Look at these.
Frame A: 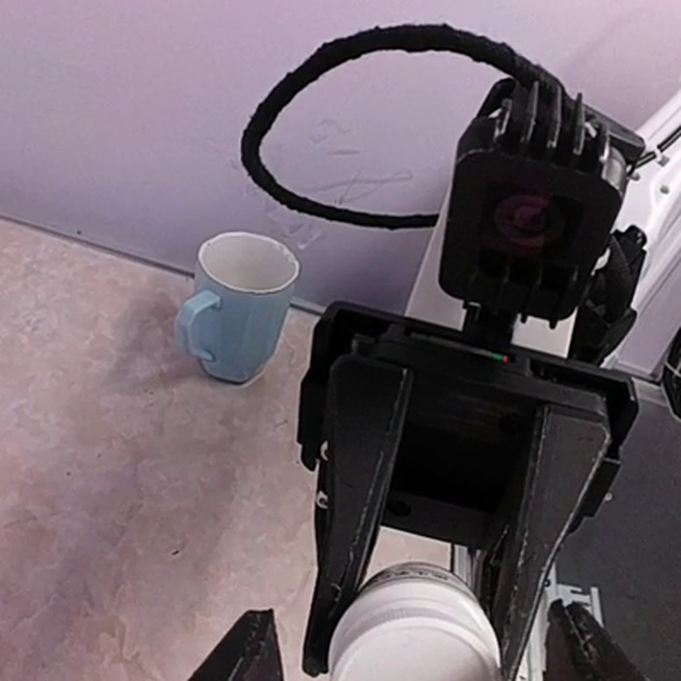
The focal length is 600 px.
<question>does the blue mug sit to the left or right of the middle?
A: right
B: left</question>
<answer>B</answer>
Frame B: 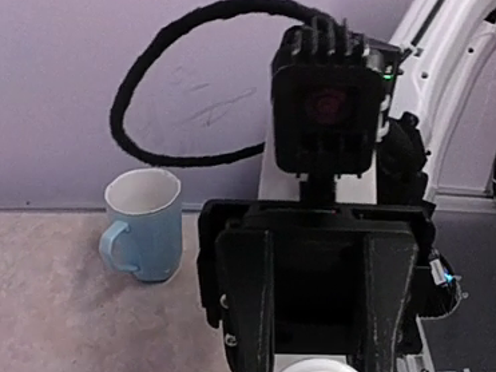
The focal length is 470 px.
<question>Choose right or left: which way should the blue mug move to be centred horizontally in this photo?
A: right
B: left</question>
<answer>A</answer>
